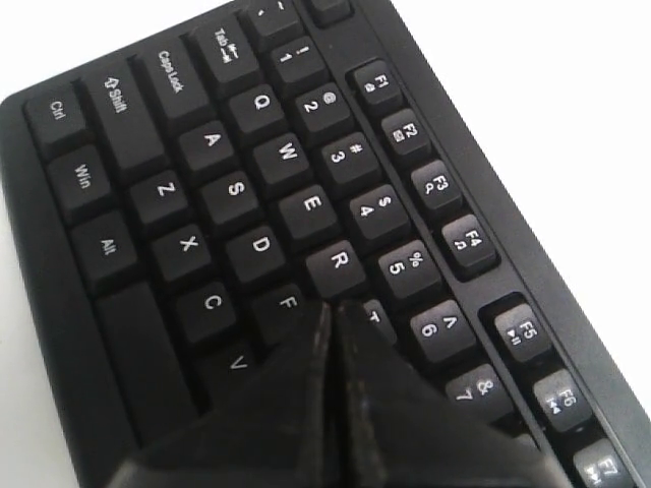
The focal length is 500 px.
Are you pointing at the keyboard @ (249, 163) closely enough that the miss is under 2 cm? (yes/no)

no

Is the key @ (145, 363) less than 12 cm from the gripper's fingertips? (yes/no)

yes

Forward gap along the gripper's pointing direction between gripper tips and the keyboard? Round it.

5 cm

